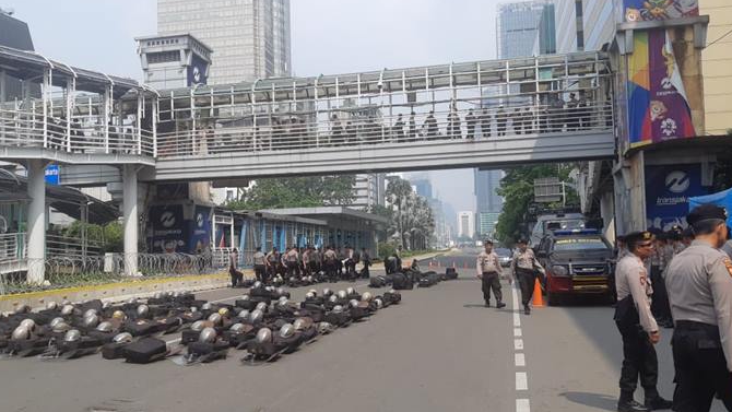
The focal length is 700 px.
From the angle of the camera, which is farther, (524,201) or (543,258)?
(524,201)

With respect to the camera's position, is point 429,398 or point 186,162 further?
point 186,162

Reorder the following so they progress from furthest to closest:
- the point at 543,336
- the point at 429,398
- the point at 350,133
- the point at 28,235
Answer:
the point at 350,133
the point at 28,235
the point at 543,336
the point at 429,398

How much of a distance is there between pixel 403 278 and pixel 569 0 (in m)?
62.0

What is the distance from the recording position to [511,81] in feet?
101

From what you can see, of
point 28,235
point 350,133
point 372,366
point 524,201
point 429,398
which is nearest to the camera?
point 429,398

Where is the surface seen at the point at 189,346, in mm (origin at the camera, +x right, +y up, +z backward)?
(-2503, -1998, -9807)

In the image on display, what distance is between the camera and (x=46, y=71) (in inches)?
996

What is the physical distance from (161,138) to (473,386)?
1100 inches

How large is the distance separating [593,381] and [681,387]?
4.00 metres

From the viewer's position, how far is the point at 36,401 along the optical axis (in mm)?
7475

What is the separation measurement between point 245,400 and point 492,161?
22599 millimetres

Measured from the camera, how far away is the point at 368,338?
12233mm

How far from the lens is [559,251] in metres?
18.1

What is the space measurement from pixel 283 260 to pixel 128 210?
796cm

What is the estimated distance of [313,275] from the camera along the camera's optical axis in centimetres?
2909

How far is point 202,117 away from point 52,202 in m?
7.92

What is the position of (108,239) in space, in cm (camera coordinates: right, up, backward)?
(-1574, -207, -4222)

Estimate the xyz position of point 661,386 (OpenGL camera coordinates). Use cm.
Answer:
(336, -205, -806)

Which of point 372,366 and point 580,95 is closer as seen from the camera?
point 372,366

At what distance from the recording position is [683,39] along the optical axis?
2537 cm

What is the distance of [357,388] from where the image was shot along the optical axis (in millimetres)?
8079

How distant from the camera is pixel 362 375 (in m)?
8.86
